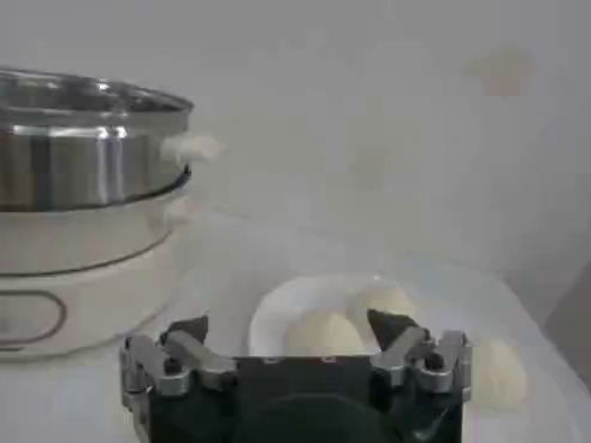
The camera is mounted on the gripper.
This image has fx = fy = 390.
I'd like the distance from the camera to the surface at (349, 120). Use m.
0.659 m

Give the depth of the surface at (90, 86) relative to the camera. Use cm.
44.1 cm

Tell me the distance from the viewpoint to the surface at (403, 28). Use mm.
612 mm

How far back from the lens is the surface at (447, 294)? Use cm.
60.8 cm

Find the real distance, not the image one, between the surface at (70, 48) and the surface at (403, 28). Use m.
0.566 m

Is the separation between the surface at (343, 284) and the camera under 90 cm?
Yes

